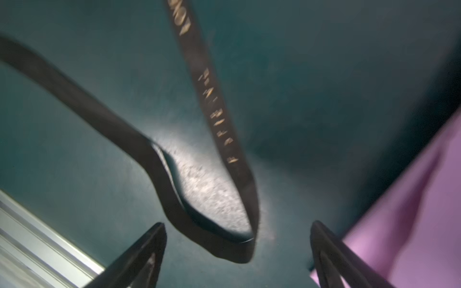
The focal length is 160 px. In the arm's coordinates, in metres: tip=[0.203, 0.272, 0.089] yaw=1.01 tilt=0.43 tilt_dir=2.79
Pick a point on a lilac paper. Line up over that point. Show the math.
Lilac paper: pixel (411, 211)
Where the gripper would land: (241, 186)
Error right in the picture ≈ 0.156 m
Error up in the picture ≈ -0.014 m
Picture right, in the arm's axes = (cos(yaw), sin(yaw)) = (cos(1.01), sin(1.01)) = (0.532, 0.847)
Picture up, in the arm's axes = (-sin(yaw), cos(yaw)) = (-0.847, 0.532)
Move = error right × picture right + error up × picture up = 0.156 × (0.532, 0.847) + (-0.014) × (-0.847, 0.532) = (0.095, 0.125) m
Target = tip + move = (0.203, 0.272) + (0.095, 0.125) = (0.298, 0.397) m
Length of the move = √(0.095² + 0.125²) = 0.157 m
Already lined up (within 0.02 m)? 0.157 ≥ 0.02, so no
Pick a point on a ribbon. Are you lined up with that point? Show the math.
Ribbon: pixel (219, 119)
Where the gripper would land: (241, 186)
Error right in the picture ≈ -0.024 m
Error up in the picture ≈ 0.066 m
Picture right, in the arm's axes = (cos(yaw), sin(yaw)) = (cos(1.01), sin(1.01)) = (0.532, 0.847)
Picture up, in the arm's axes = (-sin(yaw), cos(yaw)) = (-0.847, 0.532)
Move = error right × picture right + error up × picture up = -0.024 × (0.532, 0.847) + 0.066 × (-0.847, 0.532) = (-0.069, 0.015) m
Target = tip + move = (0.203, 0.272) + (-0.069, 0.015) = (0.134, 0.287) m
Length of the move = √((-0.069)² + 0.015²) = 0.071 m
Lined up (within 0.02 m)? 0.071 ≥ 0.02, so no
